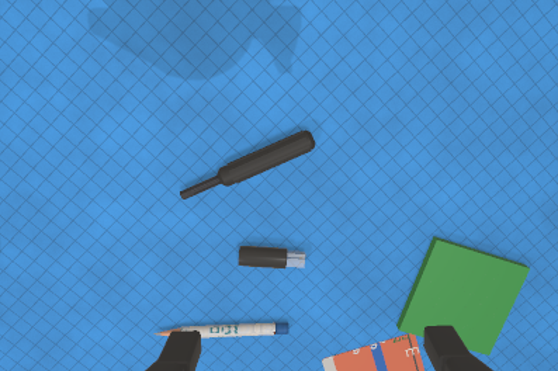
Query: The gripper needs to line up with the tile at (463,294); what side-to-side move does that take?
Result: Should be 138 mm to the right.
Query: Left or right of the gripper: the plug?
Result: The plug? left.
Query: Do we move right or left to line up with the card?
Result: Right, judging by the image.
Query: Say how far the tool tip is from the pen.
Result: Estimated at 288 mm.
